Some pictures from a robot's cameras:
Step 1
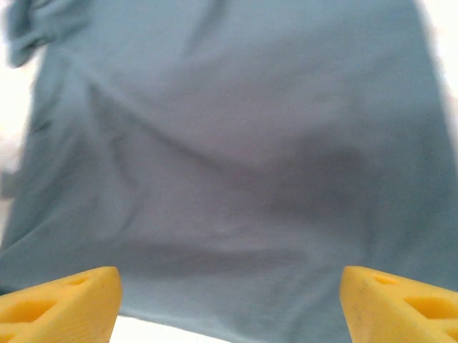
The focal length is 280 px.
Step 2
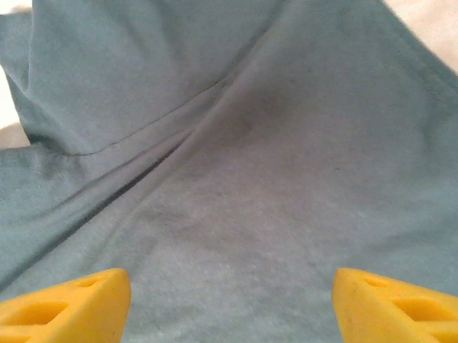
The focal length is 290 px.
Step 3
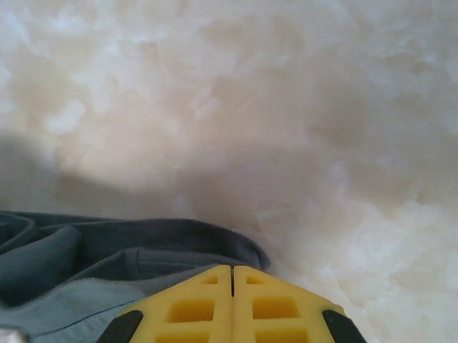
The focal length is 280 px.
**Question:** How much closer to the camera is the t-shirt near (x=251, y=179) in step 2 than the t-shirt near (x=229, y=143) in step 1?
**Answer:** 73 mm

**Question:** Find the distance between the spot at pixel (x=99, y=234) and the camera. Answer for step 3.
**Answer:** 151 mm

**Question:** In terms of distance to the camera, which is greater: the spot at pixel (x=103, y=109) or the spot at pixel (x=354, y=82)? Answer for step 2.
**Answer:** the spot at pixel (x=103, y=109)

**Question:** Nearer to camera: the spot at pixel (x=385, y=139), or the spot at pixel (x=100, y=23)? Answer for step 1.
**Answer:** the spot at pixel (x=385, y=139)

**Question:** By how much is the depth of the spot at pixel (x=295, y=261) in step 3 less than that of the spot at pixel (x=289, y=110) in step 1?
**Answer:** 77 mm

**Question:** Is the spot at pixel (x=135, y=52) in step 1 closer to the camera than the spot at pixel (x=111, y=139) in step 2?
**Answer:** no

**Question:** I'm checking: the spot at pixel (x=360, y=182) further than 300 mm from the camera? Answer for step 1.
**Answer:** no

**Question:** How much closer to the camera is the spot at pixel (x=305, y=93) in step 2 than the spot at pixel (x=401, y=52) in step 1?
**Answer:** 38 mm

